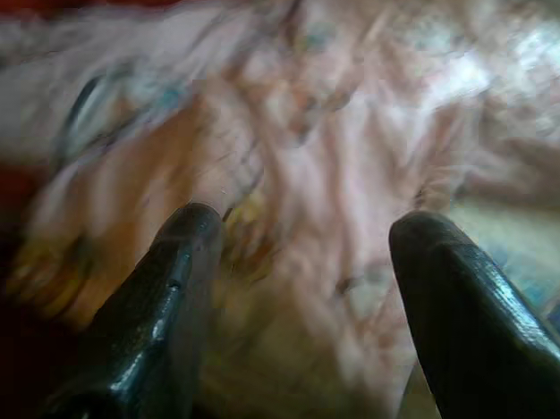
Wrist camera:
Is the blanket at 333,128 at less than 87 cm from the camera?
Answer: Yes.
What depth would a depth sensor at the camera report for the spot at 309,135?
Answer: That's 42.2 cm.
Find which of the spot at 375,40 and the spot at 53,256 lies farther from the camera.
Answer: The more distant is the spot at 375,40.
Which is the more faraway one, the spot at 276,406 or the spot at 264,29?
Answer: The spot at 264,29, by depth.
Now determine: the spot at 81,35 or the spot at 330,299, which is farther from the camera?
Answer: I think the spot at 81,35.
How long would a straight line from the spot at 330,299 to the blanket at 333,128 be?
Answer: roughly 20.9 cm
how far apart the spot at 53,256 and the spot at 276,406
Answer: Close to 28.6 cm.
